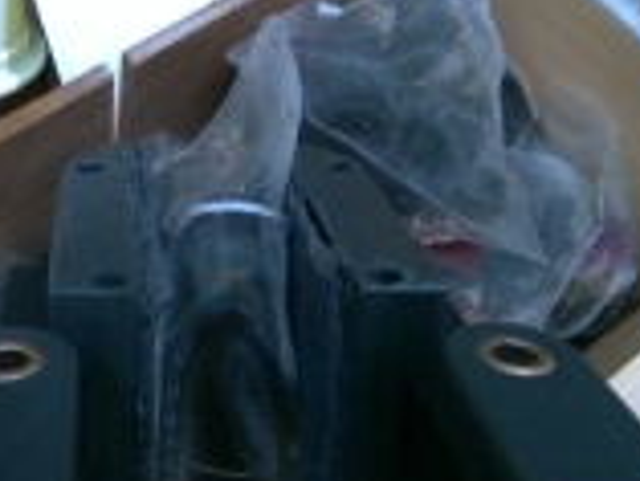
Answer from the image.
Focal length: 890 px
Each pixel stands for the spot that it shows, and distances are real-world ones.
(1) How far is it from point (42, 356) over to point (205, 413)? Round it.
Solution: 2 cm
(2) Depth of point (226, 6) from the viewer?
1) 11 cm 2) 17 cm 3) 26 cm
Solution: 1) 11 cm
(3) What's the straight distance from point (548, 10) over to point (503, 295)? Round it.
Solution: 5 cm
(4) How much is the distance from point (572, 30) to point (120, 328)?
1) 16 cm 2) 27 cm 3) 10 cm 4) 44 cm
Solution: 3) 10 cm
